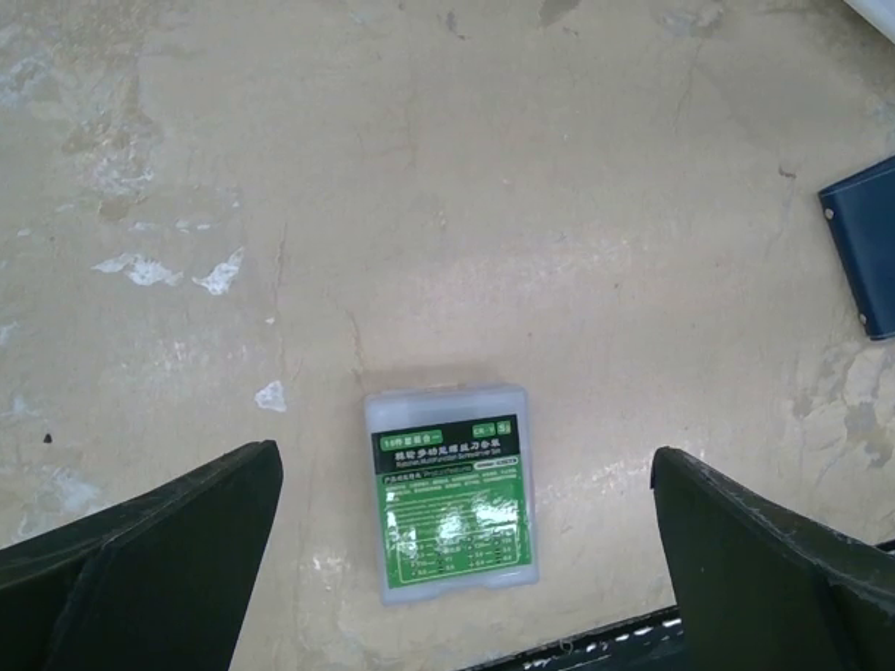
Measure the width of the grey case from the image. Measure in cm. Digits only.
8.0
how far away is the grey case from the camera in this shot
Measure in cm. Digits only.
32.1
